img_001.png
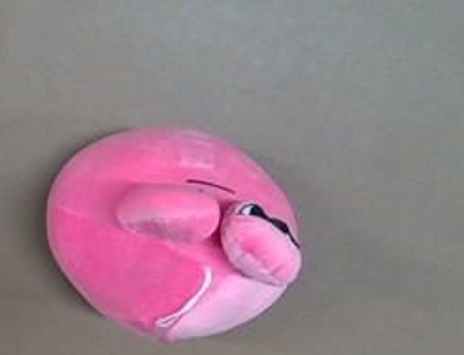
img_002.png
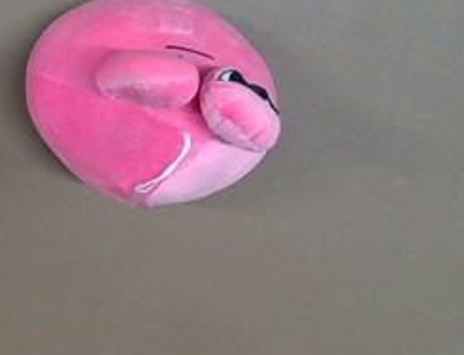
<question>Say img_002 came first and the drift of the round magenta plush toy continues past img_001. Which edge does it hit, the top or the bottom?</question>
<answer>the bottom</answer>
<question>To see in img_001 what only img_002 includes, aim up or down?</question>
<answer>down</answer>
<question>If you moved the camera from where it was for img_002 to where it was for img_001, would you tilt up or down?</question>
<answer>up</answer>
